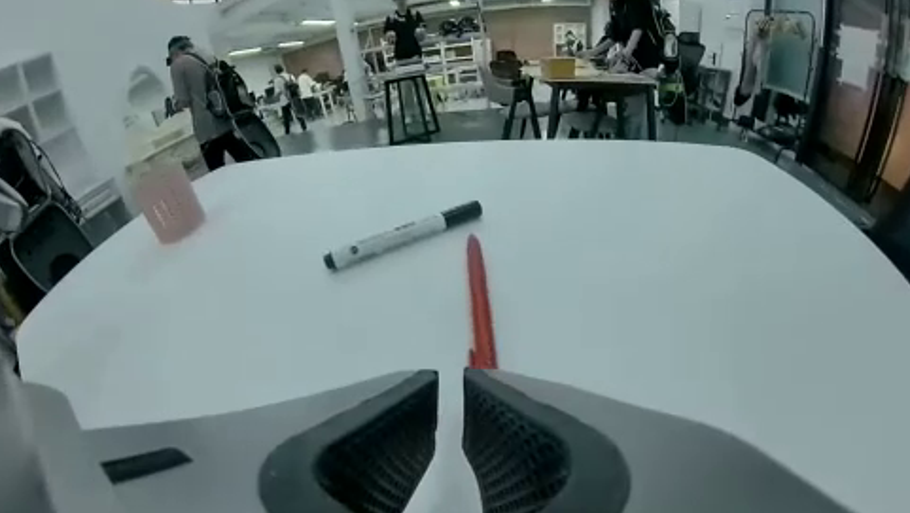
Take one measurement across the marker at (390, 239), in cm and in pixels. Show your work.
Physical span: about 14.5 cm
Endpoints: (324, 264), (480, 207)
Apparent span = sqrt((480 - 324)^2 + (264 - 207)^2) = 166 px
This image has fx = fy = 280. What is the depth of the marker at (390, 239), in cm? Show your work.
Distance from the camera = focal length * physical span / apparent span = 280 * 14.5 / 166 = 24.5 cm
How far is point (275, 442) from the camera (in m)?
0.056
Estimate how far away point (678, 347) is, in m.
0.136
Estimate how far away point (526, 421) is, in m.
0.075
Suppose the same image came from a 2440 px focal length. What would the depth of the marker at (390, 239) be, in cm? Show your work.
Distance from the camera = focal length * physical span / apparent span = 2440 * 14.5 / 166 = 213.1 cm
